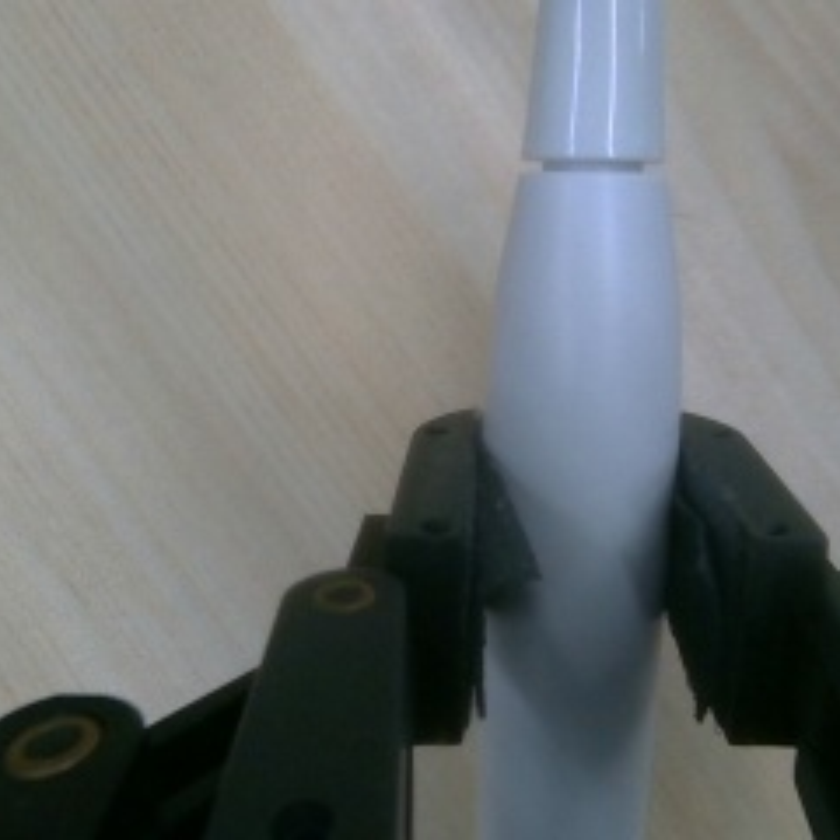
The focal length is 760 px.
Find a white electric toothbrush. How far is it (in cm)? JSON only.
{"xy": [586, 358], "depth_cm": 8.2}
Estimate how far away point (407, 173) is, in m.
0.151
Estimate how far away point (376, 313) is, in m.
0.151
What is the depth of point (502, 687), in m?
0.095
